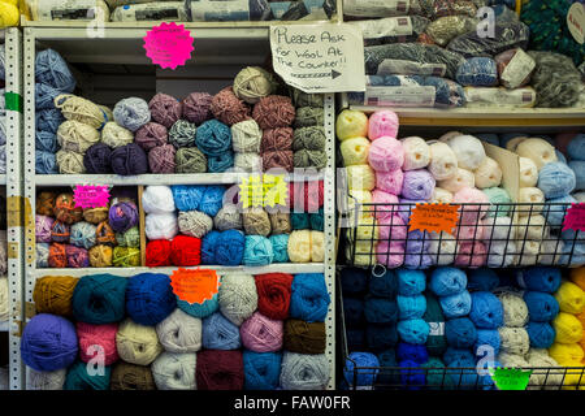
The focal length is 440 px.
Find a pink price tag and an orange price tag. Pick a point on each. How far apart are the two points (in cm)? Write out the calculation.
Pink price tag: pixel (169, 44), depth ≈ 128.3 cm
Orange price tag: pixel (434, 217), depth ≈ 126.5 cm
Offset in the image plane ≈ 92.0 cm
Depth offset = 128.3 − 126.5 = 1.8 cm
Straight-line distance = √(offset in the image plane² + depth offset²) = √(92.0² + 1.8²) = 92.0 cm
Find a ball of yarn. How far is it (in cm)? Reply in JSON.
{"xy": [48, 343], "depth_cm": 119.2}
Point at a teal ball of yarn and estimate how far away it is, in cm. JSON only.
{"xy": [100, 299], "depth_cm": 122.5}
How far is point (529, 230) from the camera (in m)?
1.337
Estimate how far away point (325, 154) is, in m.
1.301
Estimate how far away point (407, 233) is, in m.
1.316
